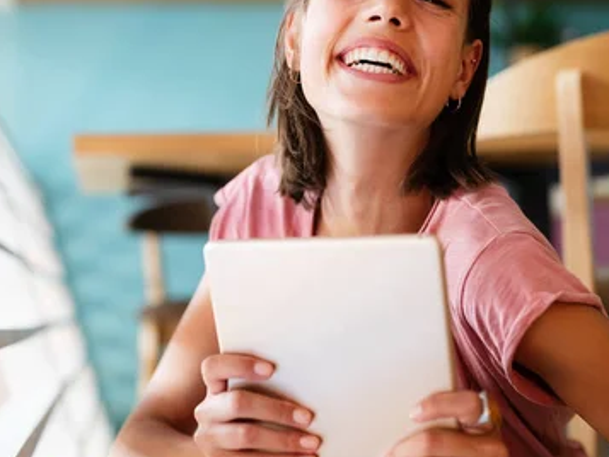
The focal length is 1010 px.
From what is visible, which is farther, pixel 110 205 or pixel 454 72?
pixel 110 205

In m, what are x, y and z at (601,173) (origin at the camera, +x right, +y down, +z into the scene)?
(0.65, -0.12, 2.20)

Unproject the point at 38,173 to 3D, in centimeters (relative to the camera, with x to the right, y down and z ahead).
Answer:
(-95, -20, 362)

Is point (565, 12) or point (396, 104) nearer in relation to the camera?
point (396, 104)

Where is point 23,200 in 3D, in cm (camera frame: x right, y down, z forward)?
(-58, -6, 208)

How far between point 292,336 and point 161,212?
141 centimetres

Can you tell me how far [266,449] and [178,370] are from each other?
276 mm

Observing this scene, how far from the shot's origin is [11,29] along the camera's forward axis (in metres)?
3.64

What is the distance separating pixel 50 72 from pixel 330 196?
2855 mm

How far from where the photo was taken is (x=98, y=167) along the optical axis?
2.03 m

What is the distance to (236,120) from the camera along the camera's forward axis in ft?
12.3

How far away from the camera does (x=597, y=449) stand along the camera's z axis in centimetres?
121

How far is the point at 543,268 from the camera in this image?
753 mm

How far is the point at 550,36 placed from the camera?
11.6 ft

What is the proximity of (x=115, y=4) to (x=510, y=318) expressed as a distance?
126 inches

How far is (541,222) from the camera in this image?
2.11m

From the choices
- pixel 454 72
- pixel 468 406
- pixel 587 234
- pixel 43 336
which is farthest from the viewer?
pixel 43 336

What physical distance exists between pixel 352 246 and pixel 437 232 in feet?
0.88

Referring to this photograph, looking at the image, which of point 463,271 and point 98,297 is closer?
point 463,271

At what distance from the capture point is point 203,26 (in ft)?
12.3

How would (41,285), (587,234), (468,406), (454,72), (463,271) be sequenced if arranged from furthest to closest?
(41,285), (587,234), (454,72), (463,271), (468,406)

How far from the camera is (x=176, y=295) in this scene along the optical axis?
3678 millimetres

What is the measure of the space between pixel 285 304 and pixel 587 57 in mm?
765
